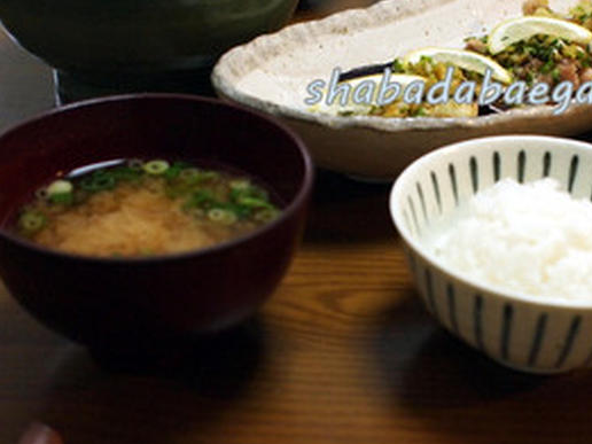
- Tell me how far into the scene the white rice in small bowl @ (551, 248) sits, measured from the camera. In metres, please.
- It's about 0.563 metres away.
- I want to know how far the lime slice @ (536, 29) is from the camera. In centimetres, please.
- Roughly 73.2 centimetres from the viewpoint.
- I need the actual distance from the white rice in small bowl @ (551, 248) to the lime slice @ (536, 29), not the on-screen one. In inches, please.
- Estimated: 7.9 inches.
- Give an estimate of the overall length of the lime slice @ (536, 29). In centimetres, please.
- Approximately 5.1 centimetres.
